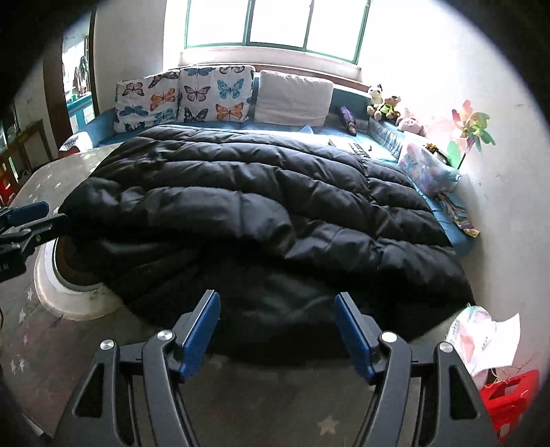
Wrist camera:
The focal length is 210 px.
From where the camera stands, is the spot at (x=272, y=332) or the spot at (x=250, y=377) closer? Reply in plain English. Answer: Of the spot at (x=272, y=332) and the spot at (x=250, y=377), the camera is closer to the spot at (x=272, y=332).
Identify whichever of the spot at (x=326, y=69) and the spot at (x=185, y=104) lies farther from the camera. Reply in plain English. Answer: Between the spot at (x=185, y=104) and the spot at (x=326, y=69), the one that lies farther from the camera is the spot at (x=326, y=69).
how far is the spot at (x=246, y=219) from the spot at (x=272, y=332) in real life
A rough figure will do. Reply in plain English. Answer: The straight-line distance between the spot at (x=272, y=332) and the spot at (x=246, y=219) is 85 mm.
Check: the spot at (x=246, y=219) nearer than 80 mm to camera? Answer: nope
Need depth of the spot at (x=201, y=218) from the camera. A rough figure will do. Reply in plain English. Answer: The spot at (x=201, y=218) is at a depth of 155 mm.
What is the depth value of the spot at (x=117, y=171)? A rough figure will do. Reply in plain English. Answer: The range from the camera to the spot at (x=117, y=171) is 186 mm.
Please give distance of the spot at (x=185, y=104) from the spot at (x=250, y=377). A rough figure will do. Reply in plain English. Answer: Between the spot at (x=185, y=104) and the spot at (x=250, y=377), the distance is 1967 mm.
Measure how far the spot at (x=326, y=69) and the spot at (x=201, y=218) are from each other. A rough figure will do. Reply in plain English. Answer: A straight line from the spot at (x=326, y=69) to the spot at (x=201, y=218) would be 2760 mm long.
